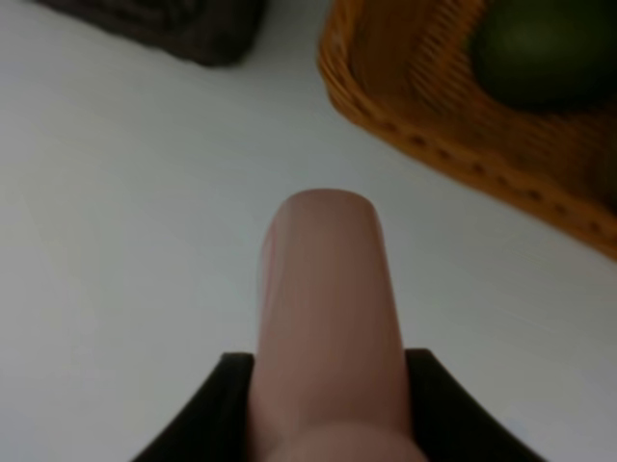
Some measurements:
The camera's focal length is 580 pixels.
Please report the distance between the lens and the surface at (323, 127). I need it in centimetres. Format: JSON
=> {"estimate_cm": 33.8}
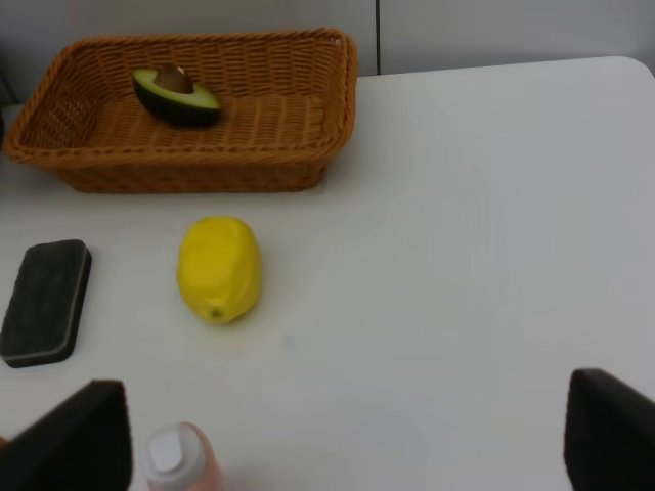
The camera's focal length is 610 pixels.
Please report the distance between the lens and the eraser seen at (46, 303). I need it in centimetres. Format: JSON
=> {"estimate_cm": 45.6}
